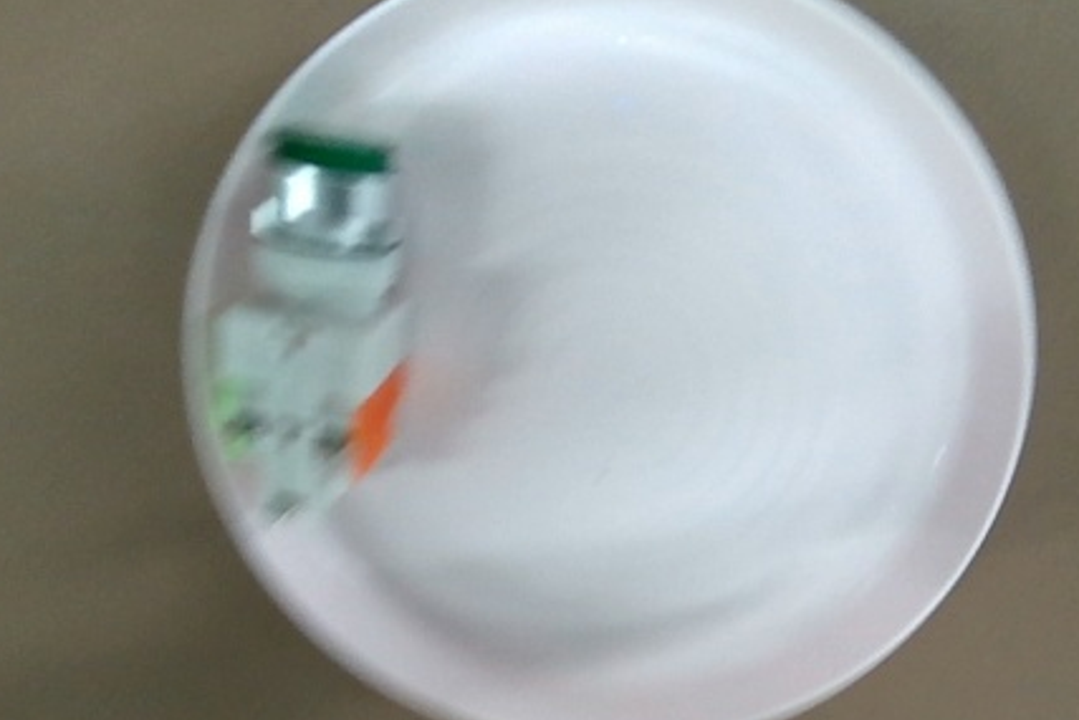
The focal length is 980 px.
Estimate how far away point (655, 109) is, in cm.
20.8
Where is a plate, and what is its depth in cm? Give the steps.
Position in the image: (716, 284)
Endpoints: (188, 384), (1031, 301)
Span in pixels = √((1031 - 188)² + (384 - 301)²) = 847 px
Actual span ≈ 18.5 cm
Depth = focal length · actual span / span in pixels = 980 · 18.5 / 847 = 21.4 cm
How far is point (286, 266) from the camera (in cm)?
19.5
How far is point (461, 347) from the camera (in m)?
0.23
